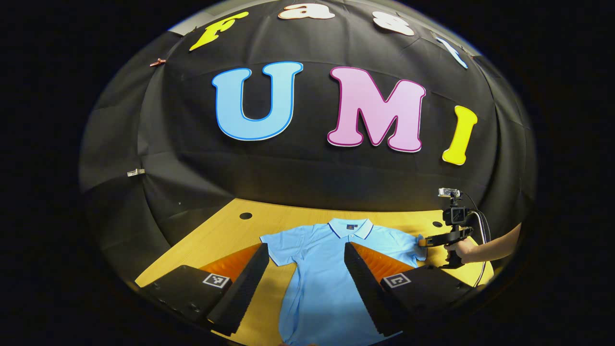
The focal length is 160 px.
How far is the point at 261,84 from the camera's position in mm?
406

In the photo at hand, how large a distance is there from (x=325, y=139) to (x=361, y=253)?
416 mm

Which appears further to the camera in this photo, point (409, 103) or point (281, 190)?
point (281, 190)

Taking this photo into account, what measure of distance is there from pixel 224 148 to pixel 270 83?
0.314 meters

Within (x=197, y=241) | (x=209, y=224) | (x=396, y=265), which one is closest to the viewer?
(x=396, y=265)

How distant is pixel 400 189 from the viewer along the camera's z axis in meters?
0.514

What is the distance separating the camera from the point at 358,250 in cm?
12.4

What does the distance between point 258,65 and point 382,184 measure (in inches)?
26.07

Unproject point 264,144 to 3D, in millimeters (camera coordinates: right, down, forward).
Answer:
(-140, -121, 503)

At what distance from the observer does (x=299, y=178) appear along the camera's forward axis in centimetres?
55.5

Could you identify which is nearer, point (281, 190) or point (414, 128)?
point (414, 128)

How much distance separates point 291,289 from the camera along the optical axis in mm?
259

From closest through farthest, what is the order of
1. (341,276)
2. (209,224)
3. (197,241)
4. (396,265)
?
(396,265), (341,276), (197,241), (209,224)

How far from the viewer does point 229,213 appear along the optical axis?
55.8cm

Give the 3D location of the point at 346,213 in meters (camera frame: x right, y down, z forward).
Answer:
(0.167, 0.173, 0.596)

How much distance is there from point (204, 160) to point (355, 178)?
24.33 inches

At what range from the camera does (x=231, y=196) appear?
65.8cm

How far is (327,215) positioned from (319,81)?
547 millimetres

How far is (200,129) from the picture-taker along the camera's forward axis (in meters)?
0.484

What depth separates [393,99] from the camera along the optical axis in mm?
385

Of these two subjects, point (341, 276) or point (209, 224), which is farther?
point (209, 224)

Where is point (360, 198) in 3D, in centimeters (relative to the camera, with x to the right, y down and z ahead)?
(21.1, 9.8, 56.5)

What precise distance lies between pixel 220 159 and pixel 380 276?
2.073ft
